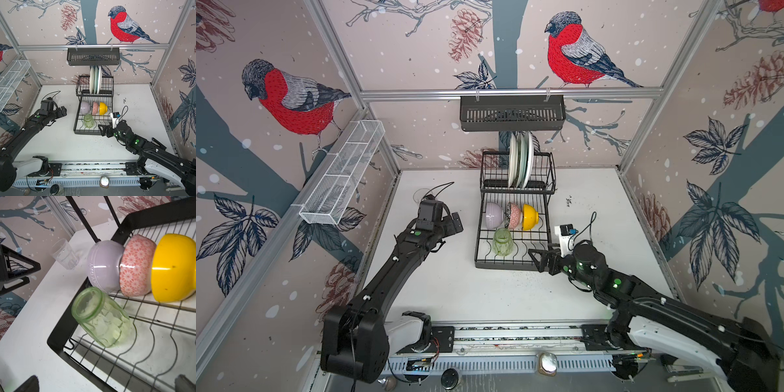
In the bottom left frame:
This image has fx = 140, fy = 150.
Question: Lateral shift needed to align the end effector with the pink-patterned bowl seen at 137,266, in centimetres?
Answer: It comes to 5.3cm to the right.

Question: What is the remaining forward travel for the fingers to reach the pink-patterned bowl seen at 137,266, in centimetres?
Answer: Approx. 16.7cm.

